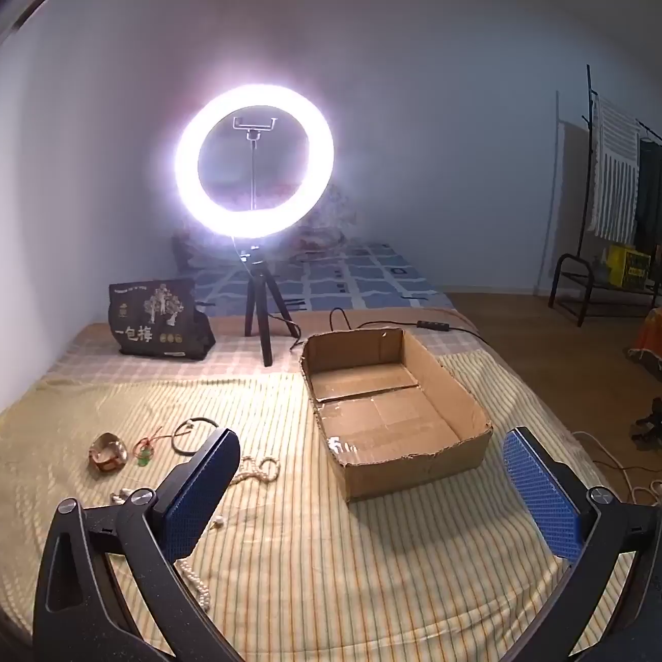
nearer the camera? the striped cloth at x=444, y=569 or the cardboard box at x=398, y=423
Looking at the striped cloth at x=444, y=569 and the cardboard box at x=398, y=423, what sits nearer the lens is the striped cloth.
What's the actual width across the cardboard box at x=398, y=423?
The width of the cardboard box at x=398, y=423 is 18.3 cm.
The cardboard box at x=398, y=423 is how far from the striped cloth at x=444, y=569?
The distance of the striped cloth at x=444, y=569 from the cardboard box at x=398, y=423 is about 19.9 cm.
